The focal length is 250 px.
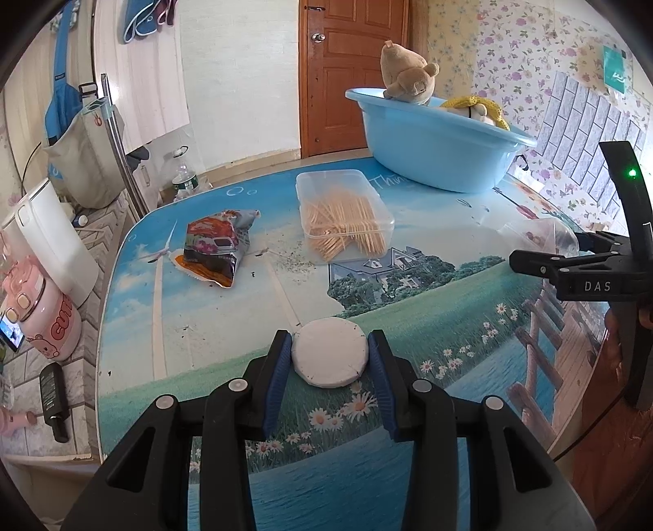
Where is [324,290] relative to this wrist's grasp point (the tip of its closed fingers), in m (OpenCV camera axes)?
(-0.002, -0.024, 0.023)

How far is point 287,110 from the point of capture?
133.1 centimetres

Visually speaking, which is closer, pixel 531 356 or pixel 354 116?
pixel 531 356

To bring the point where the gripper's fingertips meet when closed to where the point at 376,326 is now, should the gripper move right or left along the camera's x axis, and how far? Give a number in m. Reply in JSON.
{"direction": "right", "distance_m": 0.027}

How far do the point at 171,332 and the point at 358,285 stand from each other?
0.401ft

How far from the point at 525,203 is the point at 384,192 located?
0.719 feet

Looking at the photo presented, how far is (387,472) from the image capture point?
81mm

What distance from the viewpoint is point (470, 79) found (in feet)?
3.56

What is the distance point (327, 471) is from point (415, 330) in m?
0.09

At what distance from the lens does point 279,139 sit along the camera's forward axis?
4.748 feet

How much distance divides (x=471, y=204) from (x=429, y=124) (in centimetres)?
10.4

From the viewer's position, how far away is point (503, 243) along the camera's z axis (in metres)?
0.19

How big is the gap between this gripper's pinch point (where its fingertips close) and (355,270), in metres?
0.05

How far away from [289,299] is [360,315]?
0.04 m

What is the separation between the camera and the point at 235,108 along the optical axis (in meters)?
1.16

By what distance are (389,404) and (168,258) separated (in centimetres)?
19.3

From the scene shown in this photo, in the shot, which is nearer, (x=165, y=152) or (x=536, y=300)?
(x=536, y=300)

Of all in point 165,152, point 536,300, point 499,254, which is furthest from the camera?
point 165,152

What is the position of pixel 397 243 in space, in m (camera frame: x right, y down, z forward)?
(0.053, -0.023, 0.186)

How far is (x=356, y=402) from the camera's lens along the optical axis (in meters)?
0.11

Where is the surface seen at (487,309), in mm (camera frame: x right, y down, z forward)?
(105, 24, 141)

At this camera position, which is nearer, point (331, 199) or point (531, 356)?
point (531, 356)

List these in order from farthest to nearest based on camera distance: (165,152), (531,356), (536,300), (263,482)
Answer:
1. (165,152)
2. (536,300)
3. (531,356)
4. (263,482)

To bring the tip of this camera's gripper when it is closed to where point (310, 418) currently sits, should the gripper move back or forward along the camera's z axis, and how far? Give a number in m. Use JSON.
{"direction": "back", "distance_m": 0.030}

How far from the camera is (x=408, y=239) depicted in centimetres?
19.0

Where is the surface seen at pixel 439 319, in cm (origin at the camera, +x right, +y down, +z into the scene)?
(6.6, 2.7, 13.7)

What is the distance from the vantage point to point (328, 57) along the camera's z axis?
1155 millimetres
